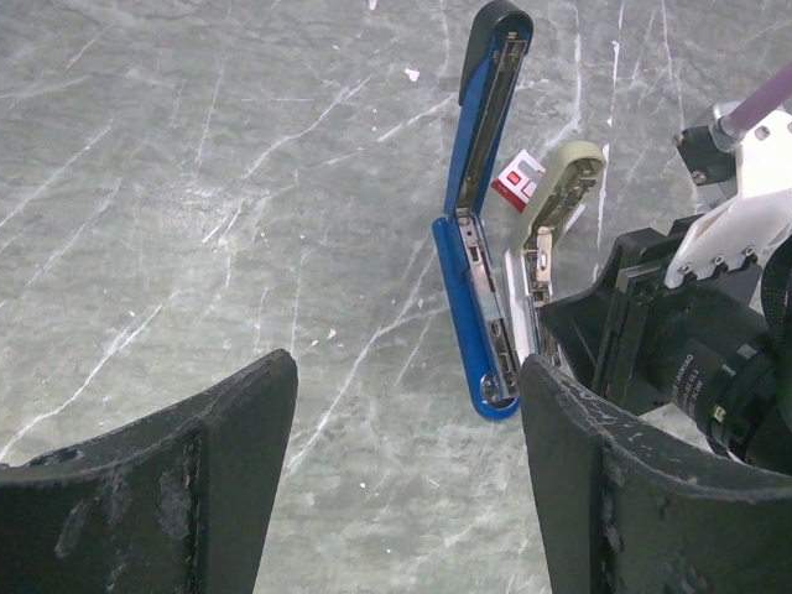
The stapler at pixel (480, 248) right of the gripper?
yes
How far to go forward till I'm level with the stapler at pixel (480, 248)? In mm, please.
roughly 189 millimeters
